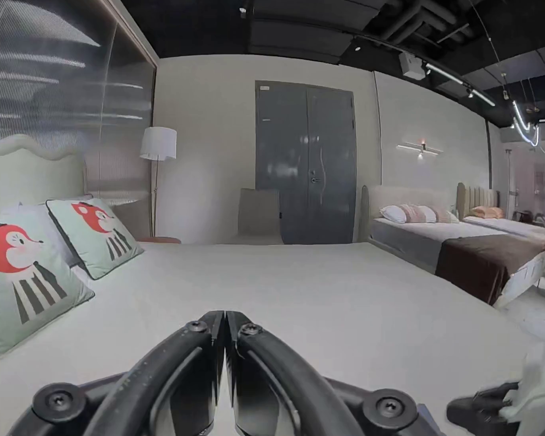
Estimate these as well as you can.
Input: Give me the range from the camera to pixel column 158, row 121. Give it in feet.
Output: 8
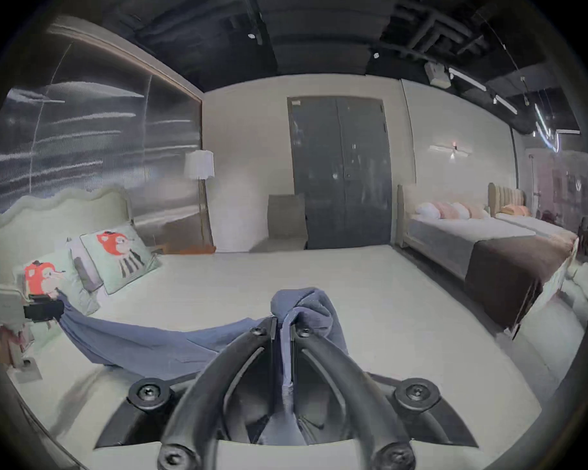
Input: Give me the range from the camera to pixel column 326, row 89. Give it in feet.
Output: 7
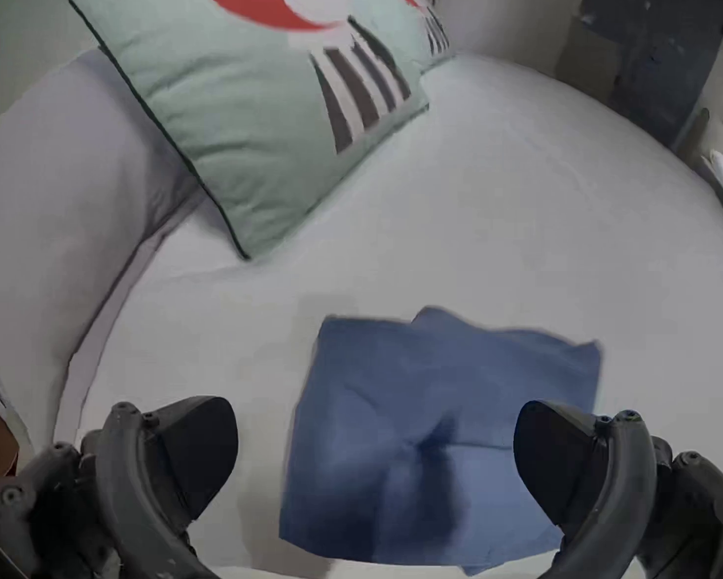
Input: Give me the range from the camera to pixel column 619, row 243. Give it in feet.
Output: 1
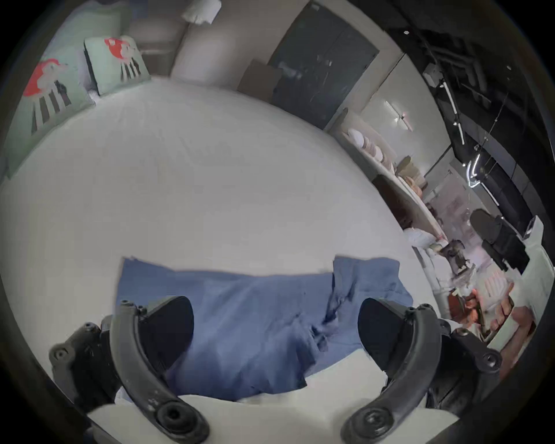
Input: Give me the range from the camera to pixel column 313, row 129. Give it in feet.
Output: 4
